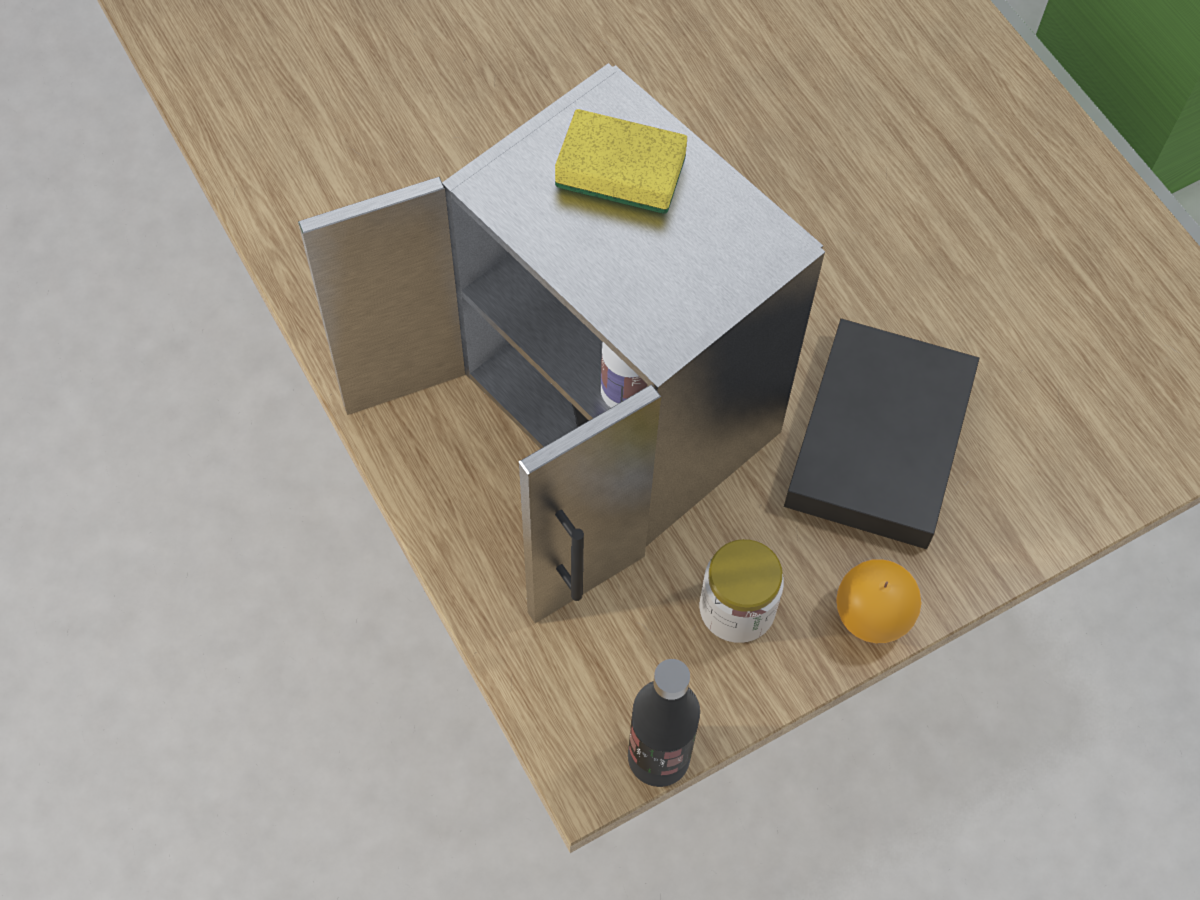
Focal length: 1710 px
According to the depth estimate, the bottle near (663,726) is 1.5m from the camera.
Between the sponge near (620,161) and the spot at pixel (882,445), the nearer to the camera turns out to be the sponge near (620,161).
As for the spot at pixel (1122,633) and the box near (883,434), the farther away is the spot at pixel (1122,633).
